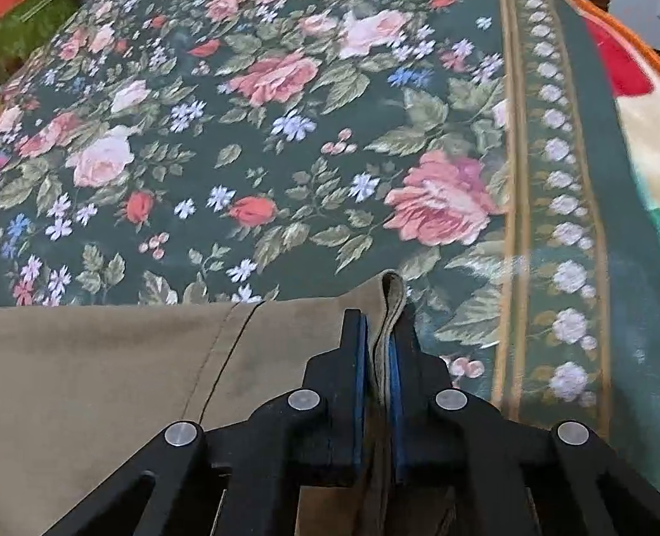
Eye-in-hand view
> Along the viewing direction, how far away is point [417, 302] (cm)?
13.4 centimetres
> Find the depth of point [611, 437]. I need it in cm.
8.5 centimetres
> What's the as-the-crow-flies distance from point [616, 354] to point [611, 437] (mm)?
27 millimetres
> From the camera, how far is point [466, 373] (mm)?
113 millimetres
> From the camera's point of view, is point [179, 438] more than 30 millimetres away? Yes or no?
yes
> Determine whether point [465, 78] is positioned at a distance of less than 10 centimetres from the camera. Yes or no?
no
